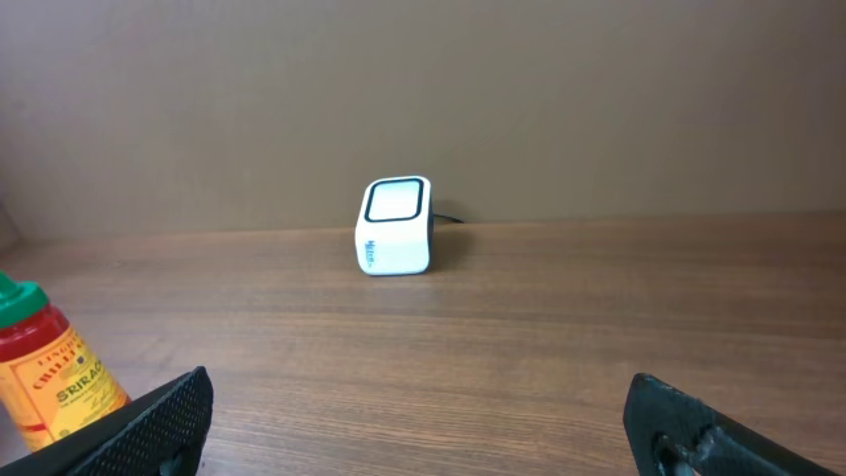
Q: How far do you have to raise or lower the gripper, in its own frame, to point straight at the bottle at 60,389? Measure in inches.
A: Down: 5.1 inches.
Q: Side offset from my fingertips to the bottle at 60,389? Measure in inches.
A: Left: 9.0 inches.
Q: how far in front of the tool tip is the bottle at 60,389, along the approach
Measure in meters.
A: 0.131 meters.
